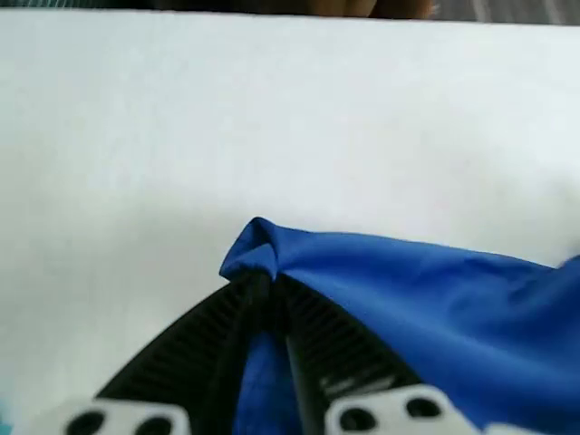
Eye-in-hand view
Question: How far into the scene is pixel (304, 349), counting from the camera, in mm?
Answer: approx. 97 mm

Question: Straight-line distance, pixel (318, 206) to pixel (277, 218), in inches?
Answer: approx. 1.1 in

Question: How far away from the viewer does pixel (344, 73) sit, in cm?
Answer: approx. 30.1 cm

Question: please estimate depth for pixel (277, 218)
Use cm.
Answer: approx. 25.8 cm

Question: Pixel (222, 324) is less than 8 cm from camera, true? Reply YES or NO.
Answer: NO

